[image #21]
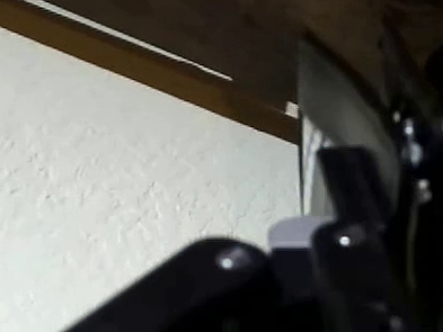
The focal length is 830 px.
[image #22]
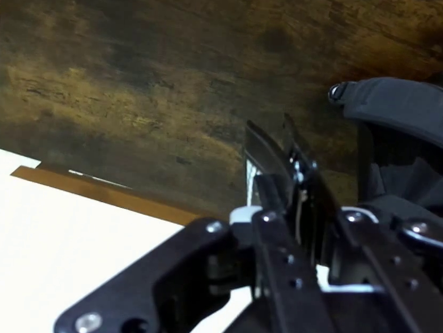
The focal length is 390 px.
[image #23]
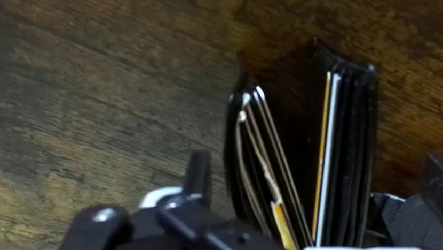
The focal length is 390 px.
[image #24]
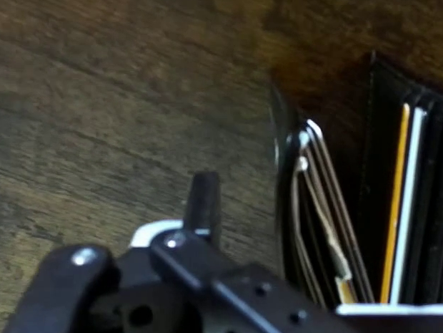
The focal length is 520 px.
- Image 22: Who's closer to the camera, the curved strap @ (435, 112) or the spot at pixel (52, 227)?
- Pretty sure it's the curved strap @ (435, 112).
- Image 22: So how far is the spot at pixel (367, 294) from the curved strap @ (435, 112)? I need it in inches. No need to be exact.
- I'd say 11 in.
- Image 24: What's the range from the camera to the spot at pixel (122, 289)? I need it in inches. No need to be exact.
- Looks like 4 in.
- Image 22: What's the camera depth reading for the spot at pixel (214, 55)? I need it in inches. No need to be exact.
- The camera is 16 in from the spot at pixel (214, 55).
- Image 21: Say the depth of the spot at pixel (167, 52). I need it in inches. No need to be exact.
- It's roughly 22 in from the lens.
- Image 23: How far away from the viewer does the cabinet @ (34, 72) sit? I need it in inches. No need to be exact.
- 9 in from the camera.
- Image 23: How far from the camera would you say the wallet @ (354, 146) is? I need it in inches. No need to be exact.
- Roughly 8 in from the viewpoint.
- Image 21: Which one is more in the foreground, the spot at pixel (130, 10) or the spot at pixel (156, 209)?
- Pretty sure it's the spot at pixel (156, 209).
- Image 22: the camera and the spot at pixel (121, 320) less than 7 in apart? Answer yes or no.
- yes
